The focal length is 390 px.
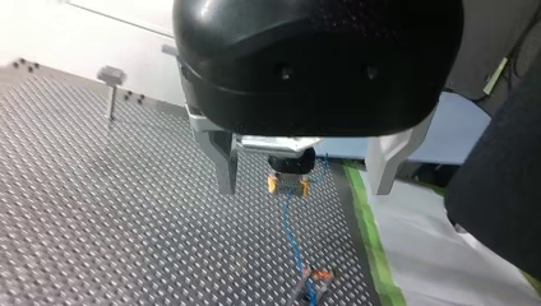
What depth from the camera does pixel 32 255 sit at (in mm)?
488

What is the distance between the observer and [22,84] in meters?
0.801

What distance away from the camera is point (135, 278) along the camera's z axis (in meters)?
0.511

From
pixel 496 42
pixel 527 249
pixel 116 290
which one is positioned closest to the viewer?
pixel 116 290

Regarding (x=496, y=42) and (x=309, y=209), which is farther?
(x=496, y=42)

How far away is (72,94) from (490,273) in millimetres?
979

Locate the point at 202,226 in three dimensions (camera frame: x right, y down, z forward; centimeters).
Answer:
(-11.9, 10.1, 63.7)

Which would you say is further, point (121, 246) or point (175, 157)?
point (175, 157)

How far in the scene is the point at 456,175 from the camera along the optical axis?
39.82 inches

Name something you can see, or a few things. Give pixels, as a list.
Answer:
- orange-tipped clip (315, 282)

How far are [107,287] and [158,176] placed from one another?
10.16 inches

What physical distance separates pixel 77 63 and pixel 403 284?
1155 millimetres

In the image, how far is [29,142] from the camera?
2.178 ft

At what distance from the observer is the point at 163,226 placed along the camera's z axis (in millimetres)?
608

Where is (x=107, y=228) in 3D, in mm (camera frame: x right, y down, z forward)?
(-242, 93, 565)

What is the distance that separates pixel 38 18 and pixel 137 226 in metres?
0.937

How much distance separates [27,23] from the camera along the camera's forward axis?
117.4 centimetres

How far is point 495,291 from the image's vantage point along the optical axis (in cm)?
78.1
